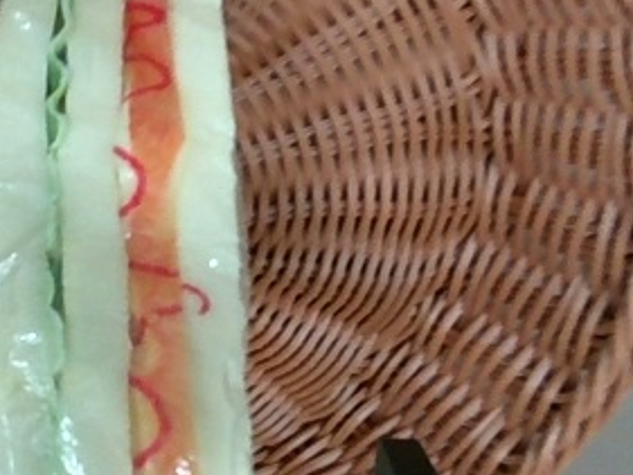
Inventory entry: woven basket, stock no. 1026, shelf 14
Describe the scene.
A brown woven basket fills most of the view, with what looks like wrapped sandwiches along the left side. Pale bread-like layers hold an orange filling with red strands, and a wavy green layer shows further left. A small dark tip pokes in at the bottom edge, and a bit of grey surface shows at the lower right.
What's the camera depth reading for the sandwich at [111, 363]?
15.4 cm.
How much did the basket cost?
I can't tell the basket's price from a photo.
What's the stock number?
Stock no. 1026
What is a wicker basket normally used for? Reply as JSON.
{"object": "wicker basket", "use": "holding, carrying or displaying items"}
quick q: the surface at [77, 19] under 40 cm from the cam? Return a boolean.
True
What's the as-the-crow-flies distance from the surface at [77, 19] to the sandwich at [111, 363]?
7.3 cm.
